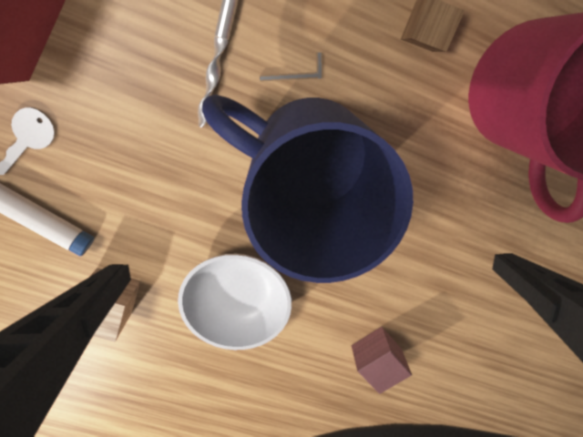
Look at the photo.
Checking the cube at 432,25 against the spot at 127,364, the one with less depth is the cube at 432,25.
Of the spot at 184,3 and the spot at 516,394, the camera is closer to the spot at 184,3.
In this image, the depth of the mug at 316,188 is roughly 11.4 inches.
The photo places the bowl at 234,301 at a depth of 12.8 inches.
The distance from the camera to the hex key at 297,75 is 10.2 inches.
